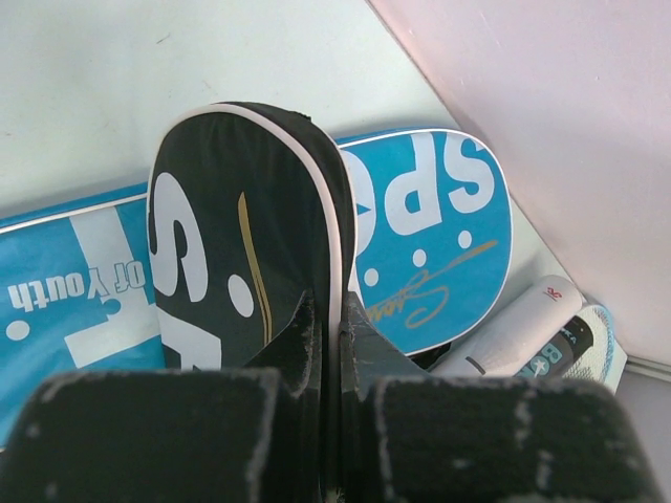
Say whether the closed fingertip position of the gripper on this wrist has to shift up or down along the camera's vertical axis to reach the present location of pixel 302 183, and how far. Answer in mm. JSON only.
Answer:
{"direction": "up", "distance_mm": 42}

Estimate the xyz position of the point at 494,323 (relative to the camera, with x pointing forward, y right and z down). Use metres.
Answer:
(0.506, 0.192, 0.085)

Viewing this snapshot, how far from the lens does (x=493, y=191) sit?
490 millimetres

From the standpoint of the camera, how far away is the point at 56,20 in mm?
259

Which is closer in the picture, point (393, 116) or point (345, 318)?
point (345, 318)

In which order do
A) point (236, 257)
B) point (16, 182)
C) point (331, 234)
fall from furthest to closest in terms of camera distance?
1. point (16, 182)
2. point (236, 257)
3. point (331, 234)

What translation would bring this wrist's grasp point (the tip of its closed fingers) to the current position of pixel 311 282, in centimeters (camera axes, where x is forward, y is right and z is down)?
(-0.6, -0.8, -0.8)

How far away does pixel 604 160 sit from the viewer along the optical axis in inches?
16.90

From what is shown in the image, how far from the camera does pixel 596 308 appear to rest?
27.70 inches

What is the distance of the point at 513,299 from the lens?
1.862 ft

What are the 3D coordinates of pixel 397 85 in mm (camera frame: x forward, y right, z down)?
(423, 61, -176)

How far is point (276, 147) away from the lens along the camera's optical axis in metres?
0.149

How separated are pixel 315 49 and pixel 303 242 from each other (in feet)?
0.928

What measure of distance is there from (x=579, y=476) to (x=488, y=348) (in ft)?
1.566

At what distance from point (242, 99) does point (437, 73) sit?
23.3cm

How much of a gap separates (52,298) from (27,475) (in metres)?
0.283

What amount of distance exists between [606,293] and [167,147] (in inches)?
28.19

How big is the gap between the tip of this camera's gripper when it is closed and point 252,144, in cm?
7.1

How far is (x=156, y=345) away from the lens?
0.301 meters

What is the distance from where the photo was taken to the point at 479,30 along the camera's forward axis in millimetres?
374

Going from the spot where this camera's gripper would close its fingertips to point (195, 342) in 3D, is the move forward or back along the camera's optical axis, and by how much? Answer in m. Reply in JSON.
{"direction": "forward", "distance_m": 0.090}

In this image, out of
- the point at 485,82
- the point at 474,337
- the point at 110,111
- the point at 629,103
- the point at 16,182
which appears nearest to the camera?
the point at 16,182

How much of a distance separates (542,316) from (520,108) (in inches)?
10.08

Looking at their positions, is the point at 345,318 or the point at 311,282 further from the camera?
the point at 311,282

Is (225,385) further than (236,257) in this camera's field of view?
No

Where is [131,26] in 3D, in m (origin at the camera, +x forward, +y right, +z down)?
(0.282, -0.145, -0.159)

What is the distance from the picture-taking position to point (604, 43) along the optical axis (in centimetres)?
32.5
